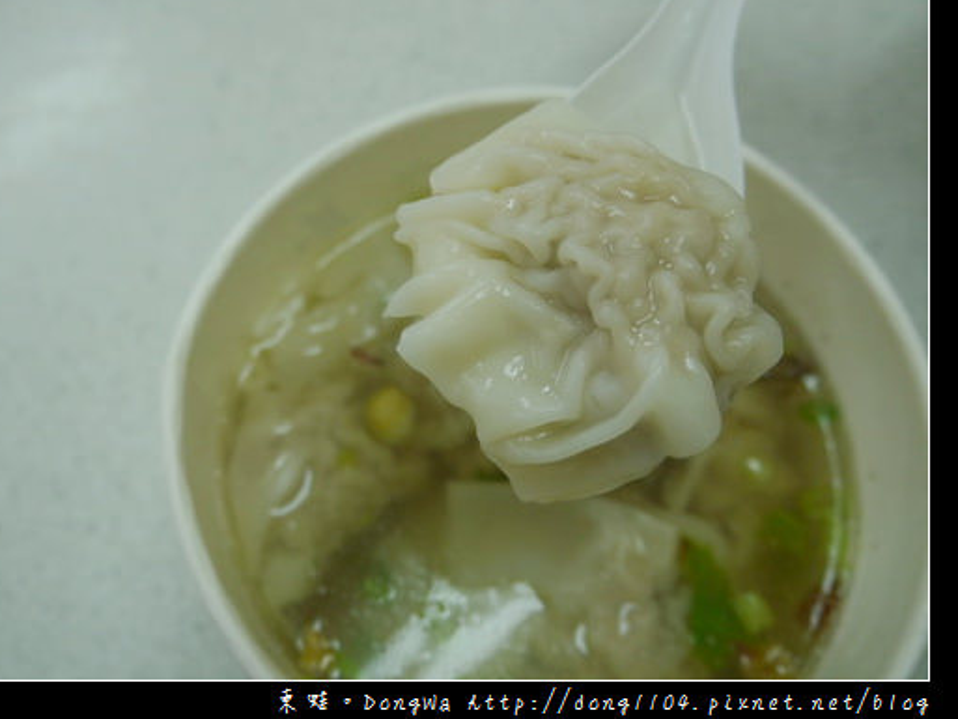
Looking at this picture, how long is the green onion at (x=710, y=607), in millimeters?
24 mm
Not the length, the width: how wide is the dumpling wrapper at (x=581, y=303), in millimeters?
54 mm
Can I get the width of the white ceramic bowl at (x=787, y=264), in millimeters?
132 mm
